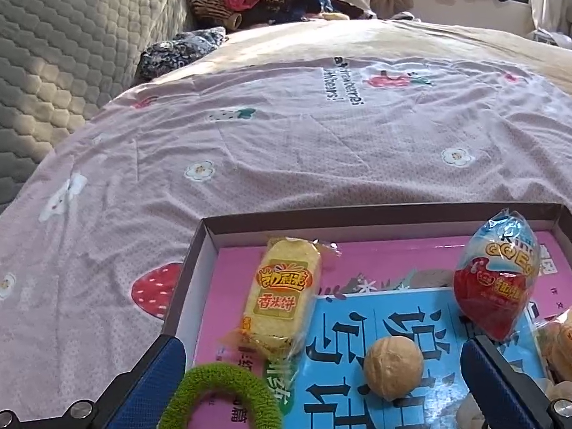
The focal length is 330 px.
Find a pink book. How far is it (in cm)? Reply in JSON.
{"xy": [385, 258], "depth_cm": 24.2}
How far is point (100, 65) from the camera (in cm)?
64.2
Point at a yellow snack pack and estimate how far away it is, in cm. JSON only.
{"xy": [281, 298], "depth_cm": 19.5}
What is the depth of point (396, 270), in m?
0.233
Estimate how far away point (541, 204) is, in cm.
23.5
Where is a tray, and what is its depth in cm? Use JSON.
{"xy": [385, 215], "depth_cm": 24.6}
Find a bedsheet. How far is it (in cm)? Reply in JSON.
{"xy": [331, 154], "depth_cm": 33.5}
